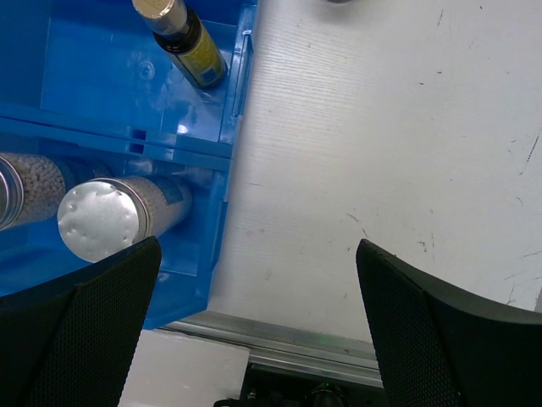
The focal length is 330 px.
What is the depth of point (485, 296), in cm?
38.0
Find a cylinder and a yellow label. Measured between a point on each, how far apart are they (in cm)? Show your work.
Cylinder: pixel (107, 214), depth ≈ 22.1 cm
Yellow label: pixel (204, 63), depth ≈ 29.0 cm
Difference in the image plane ≈ 14.1 cm
Depth difference = 29.0 − 22.1 = 6.9 cm
Total distance = √(difference in the image plane² + depth difference²) = √(14.1² + 6.9²) = 15.7 cm
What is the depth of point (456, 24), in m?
0.35
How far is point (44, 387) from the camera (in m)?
0.07
